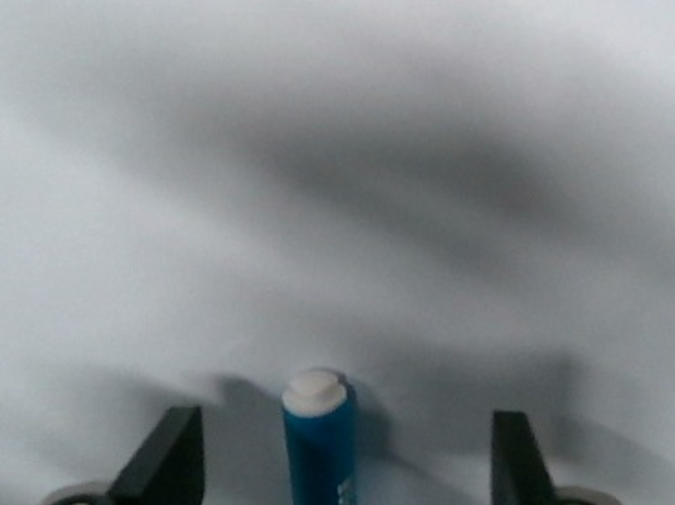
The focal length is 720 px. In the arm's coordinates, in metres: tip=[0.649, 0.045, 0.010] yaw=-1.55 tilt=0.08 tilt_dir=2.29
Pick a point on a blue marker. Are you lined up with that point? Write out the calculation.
Blue marker: pixel (325, 496)
Spot straight below the gripper: (353, 438)
Offset right in the image ≈ -0.006 m
Offset up in the image ≈ -0.014 m
Image right, in the arm's axes = (cos(yaw), sin(yaw)) = (cos(-1.55), sin(-1.55)) = (0.021, -1.000)
Image up, in the arm's axes = (-sin(yaw), cos(yaw)) = (1.000, 0.021)
Move = offset right × image right + offset up × image up = -0.006 × (0.021, -1.000) + (-0.014) × (1.000, 0.021) = (-0.014, 0.006) m
Goal = tip + move = (0.649, 0.045) + (-0.014, 0.006) = (0.635, 0.051) m
Length of the move = √((-0.014)² + 0.006²) = 0.015 m
Lined up (within 0.02 m)? 0.015 < 0.02, so yes
